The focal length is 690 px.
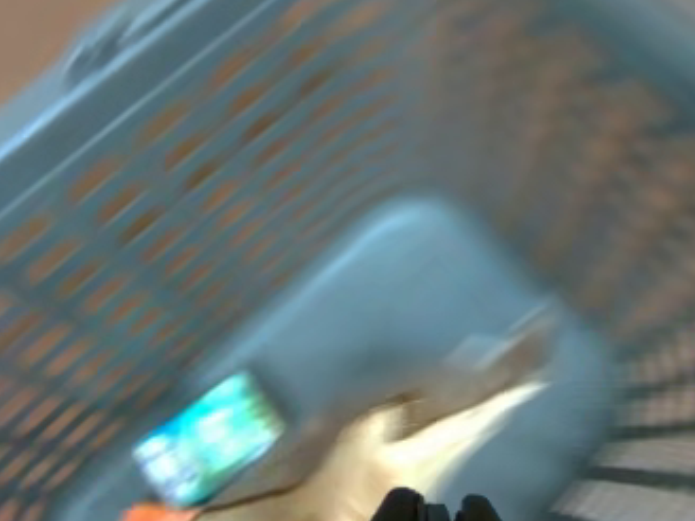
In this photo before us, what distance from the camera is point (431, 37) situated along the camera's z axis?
1.116 ft

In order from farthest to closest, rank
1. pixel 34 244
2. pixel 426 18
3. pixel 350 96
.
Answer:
pixel 350 96, pixel 426 18, pixel 34 244

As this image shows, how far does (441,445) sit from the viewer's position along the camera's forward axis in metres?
0.417

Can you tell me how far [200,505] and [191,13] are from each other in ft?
0.967

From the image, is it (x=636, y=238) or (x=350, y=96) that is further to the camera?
(x=350, y=96)

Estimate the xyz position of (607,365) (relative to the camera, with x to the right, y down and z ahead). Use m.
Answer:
(0.173, 0.070, 0.439)

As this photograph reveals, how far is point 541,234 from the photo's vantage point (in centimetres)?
41.2

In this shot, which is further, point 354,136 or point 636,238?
point 354,136

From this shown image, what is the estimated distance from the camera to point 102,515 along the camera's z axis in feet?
1.482

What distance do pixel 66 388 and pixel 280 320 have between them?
0.143 m

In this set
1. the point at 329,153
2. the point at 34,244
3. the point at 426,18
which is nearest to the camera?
the point at 34,244

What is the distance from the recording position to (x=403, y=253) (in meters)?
0.484

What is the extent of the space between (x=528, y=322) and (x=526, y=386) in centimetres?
4.4

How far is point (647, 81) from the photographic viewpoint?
0.254m

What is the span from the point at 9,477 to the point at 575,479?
329mm

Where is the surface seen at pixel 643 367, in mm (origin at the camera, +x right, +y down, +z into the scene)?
(183, 66, 405)

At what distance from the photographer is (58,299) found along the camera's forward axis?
32.9 centimetres

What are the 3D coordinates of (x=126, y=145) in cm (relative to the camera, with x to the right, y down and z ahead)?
(-8.6, -4.5, 28.8)

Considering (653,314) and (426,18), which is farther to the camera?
(653,314)

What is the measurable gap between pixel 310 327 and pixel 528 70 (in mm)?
238

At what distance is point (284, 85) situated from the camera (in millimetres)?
325

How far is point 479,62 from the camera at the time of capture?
1.093ft

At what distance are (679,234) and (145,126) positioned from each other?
0.235m
